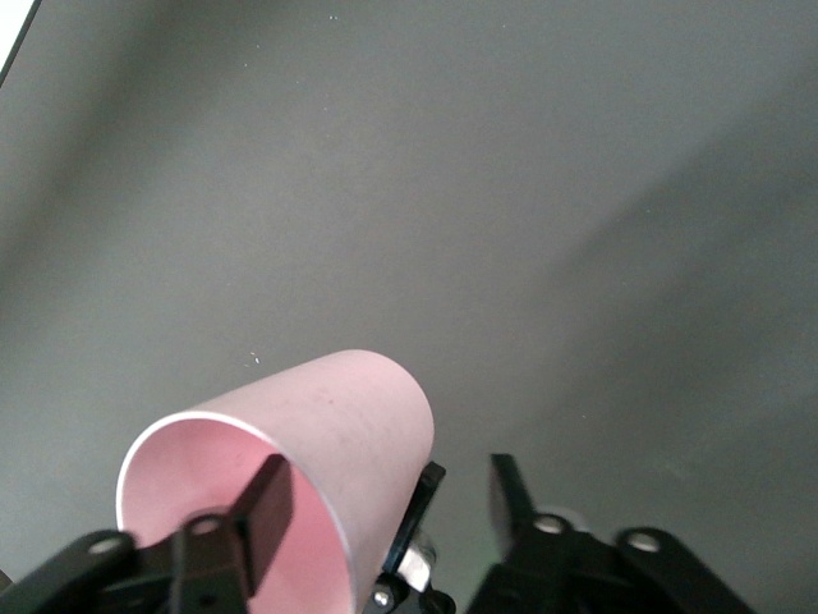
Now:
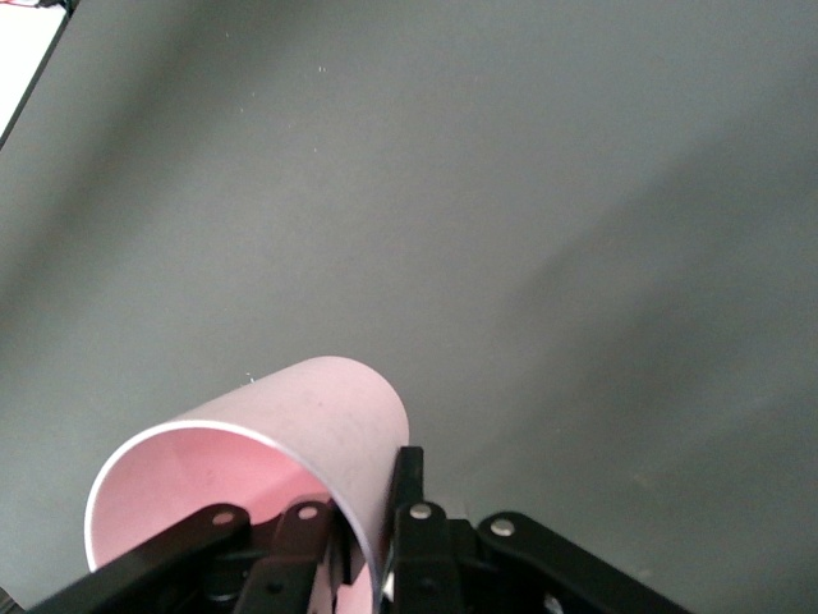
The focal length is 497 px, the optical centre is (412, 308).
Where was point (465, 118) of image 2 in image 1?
[491, 71]
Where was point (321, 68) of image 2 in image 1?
[332, 17]
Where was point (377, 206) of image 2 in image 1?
[392, 171]
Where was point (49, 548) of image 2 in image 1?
[50, 532]
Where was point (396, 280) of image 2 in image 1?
[412, 252]
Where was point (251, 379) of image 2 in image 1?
[256, 359]
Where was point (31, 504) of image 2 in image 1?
[31, 487]
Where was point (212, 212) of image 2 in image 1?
[215, 179]
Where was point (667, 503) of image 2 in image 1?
[700, 495]
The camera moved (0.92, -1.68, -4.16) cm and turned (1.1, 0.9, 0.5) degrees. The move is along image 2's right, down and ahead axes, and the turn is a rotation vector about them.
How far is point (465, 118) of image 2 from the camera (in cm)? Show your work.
In image 1: (491, 71)
Lens distortion: small
With the camera's turn undone = (491, 71) rotated by (-1.1, -0.9, -0.5) degrees = (480, 83)
Shift in y = 83 − 118 = -35 px
Pixels from centre = 83 − 308 = -225 px
Depth = (focal length × move down − pixels from centre × move ahead) ÷ shift = (497 × (-1.68) − (-225) × (-4.16)) ÷ (-35) = (-834.96 − 936) ÷ (-35) = -1770.96 ÷ (-35) = 50.6 cm
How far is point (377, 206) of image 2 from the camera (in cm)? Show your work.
In image 1: (392, 171)
Lens distortion: small
With the camera's turn undone = (392, 171) rotated by (-1.1, -0.9, -0.5) degrees = (383, 181)
Shift in y = 181 − 206 = -25 px
Pixels from centre = 181 − 308 = -127 px
Depth = (focal length × move down − pixels from centre × move ahead) ÷ shift = (497 × (-1.68) − (-127) × (-4.16)) ÷ (-25) = (-834.96 − 528.32) ÷ (-25) = -1363.28 ÷ (-25) = 54.5 cm
